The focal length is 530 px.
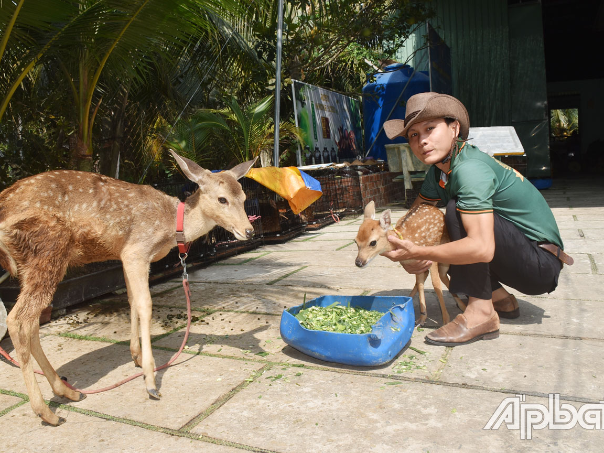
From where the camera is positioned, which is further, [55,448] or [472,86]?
[472,86]

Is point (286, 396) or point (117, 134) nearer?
point (286, 396)

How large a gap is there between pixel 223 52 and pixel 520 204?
23.7ft

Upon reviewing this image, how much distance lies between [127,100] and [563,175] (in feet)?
64.9

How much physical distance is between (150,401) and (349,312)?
1524mm

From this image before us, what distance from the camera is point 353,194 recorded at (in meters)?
11.8

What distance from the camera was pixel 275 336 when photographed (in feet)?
13.5

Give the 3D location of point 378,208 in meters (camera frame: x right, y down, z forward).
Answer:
(1.79, -0.42, 12.49)

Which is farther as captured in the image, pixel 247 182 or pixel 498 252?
pixel 247 182

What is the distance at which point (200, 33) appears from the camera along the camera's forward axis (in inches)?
236

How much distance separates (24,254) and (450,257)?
2622 mm

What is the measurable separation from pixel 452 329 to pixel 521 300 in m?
1.29

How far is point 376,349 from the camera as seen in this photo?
3217 millimetres

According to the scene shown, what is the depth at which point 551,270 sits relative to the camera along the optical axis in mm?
3839

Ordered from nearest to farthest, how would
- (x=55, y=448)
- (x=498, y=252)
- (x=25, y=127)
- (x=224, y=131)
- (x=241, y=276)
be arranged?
1. (x=55, y=448)
2. (x=498, y=252)
3. (x=241, y=276)
4. (x=25, y=127)
5. (x=224, y=131)

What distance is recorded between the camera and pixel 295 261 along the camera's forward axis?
702cm

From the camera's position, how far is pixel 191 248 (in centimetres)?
696

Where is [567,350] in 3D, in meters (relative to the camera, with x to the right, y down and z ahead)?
(1.70, 0.80, 3.51)

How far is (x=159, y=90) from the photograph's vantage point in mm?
8062

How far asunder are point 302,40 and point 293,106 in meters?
2.27

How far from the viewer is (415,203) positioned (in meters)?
4.48

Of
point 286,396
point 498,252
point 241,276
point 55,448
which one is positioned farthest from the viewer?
point 241,276

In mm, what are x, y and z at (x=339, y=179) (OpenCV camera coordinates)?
(798, -1019, 11405)
